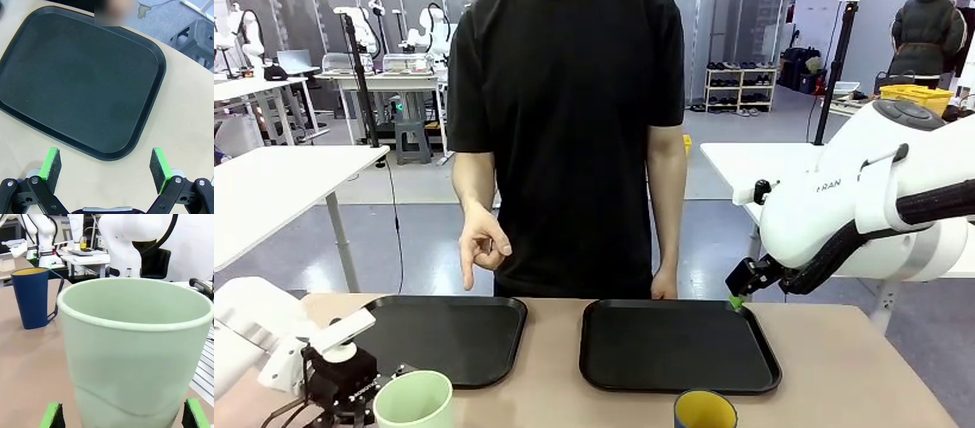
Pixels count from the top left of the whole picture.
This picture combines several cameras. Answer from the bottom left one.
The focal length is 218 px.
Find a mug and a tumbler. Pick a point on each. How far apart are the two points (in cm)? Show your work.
Mug: at (34, 296), depth ~ 39.3 cm
Tumbler: at (135, 378), depth ~ 9.5 cm
Offset across the image ~ 20.9 cm
Depth offset = 39.3 - 9.5 = 29.8 cm
Straight-line distance = sqrt(offset across the image**2 + depth offset**2) = sqrt(20.9**2 + 29.8**2) = 36.4 cm
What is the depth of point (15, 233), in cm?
386.9
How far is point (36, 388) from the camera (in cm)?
27.9
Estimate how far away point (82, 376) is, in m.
0.107
